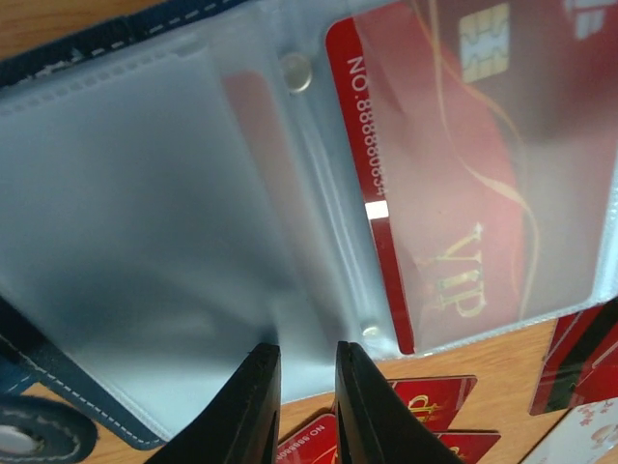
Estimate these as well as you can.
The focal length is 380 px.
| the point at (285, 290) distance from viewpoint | 3.4 in |
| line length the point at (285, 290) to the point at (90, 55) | 2.2 in |
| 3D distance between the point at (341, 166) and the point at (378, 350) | 2.2 in |
